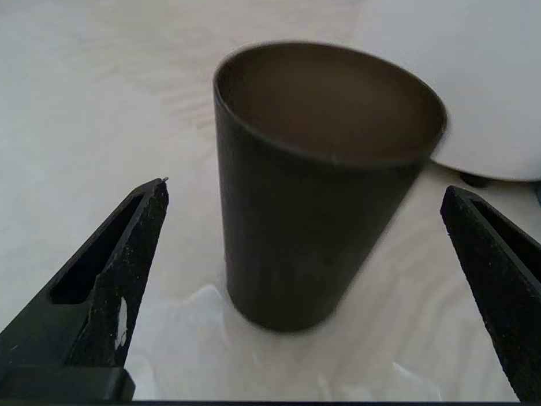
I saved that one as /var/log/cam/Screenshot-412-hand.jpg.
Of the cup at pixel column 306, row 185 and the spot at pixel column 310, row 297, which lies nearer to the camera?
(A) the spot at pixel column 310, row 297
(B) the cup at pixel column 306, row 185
B
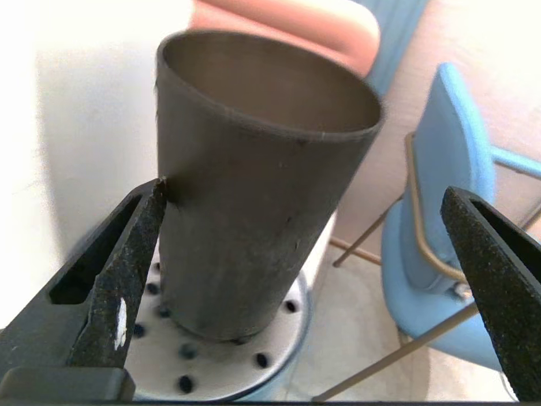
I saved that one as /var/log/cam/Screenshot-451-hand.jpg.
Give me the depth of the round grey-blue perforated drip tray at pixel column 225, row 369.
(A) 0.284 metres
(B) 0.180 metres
B
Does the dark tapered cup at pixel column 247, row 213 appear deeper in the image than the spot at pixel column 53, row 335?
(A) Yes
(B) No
A
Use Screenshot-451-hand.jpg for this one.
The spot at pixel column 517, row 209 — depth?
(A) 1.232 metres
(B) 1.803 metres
A
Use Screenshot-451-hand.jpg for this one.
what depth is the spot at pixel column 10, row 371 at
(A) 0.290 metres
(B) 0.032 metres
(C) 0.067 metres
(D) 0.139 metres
C
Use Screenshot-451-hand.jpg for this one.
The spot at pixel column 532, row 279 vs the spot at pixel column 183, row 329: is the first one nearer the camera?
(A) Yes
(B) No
A
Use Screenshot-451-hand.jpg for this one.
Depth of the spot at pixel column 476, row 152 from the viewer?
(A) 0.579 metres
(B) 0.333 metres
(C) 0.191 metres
A
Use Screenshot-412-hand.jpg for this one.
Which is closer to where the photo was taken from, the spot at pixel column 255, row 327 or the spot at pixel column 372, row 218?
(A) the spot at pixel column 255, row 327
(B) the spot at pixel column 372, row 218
B
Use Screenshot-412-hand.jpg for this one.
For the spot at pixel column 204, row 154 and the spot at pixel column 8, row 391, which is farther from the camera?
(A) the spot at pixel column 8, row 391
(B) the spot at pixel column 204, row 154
B
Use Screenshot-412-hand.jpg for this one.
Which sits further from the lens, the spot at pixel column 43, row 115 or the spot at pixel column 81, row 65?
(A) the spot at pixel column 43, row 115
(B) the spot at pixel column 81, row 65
B
